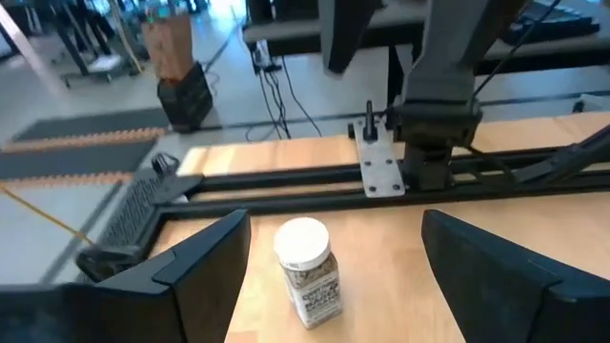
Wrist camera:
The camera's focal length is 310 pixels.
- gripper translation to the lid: left 15 mm, down 78 mm and forward 115 mm
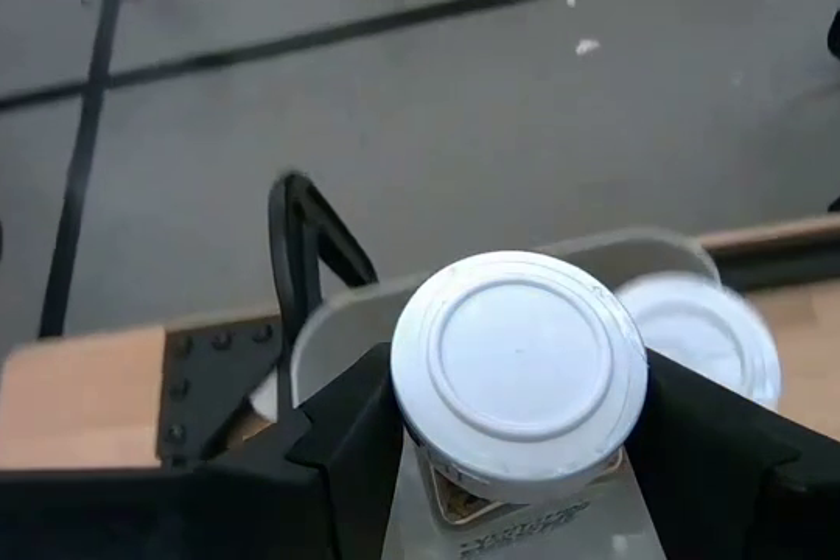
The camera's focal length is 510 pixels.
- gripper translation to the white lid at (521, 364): right 1 mm, up 13 mm and back 20 mm
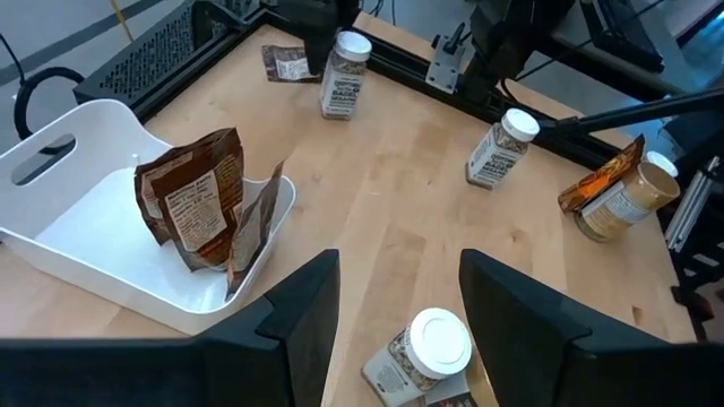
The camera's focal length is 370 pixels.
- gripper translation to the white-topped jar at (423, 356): right 27 mm, down 114 mm and forward 91 mm
